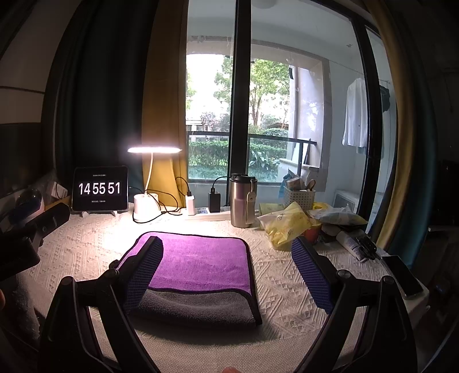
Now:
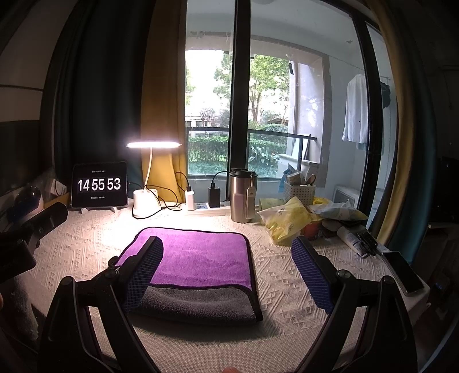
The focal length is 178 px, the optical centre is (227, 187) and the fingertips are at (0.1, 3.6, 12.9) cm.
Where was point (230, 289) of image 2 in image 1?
[229, 294]
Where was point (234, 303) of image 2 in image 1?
[234, 308]
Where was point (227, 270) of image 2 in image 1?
[227, 274]
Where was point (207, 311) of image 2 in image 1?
[207, 315]
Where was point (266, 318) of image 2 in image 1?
[266, 322]
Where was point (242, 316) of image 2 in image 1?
[241, 320]
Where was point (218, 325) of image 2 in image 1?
[217, 328]
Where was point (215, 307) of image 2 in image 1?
[215, 311]
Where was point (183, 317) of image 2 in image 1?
[183, 321]
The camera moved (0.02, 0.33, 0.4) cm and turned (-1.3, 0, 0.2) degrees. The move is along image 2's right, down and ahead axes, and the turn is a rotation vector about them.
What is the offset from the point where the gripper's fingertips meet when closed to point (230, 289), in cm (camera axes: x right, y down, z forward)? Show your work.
Same point in image 1: (229, 294)
Lens distortion: too large to triangulate
Depth by eye: about 27.6 cm
Right of the camera: about 0.5 cm
Down from the camera: about 18.0 cm
From the fingertips = (right, down, depth) - fingertips = (0.5, 18.0, 27.6) - (0.1, 3.6, 12.9) = (0.4, 14.4, 14.7) cm
Would closing now pinch that exact spot? no
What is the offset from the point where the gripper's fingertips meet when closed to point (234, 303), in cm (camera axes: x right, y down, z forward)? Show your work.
Same point in image 1: (234, 308)
Lens distortion: too large to triangulate
Depth by eye: about 23.6 cm
Right of the camera: about 1.2 cm
Down from the camera: about 18.4 cm
From the fingertips = (right, down, depth) - fingertips = (1.2, 18.4, 23.6) - (0.1, 3.6, 12.9) = (1.1, 14.8, 10.7) cm
Would closing now pinch that exact spot? no
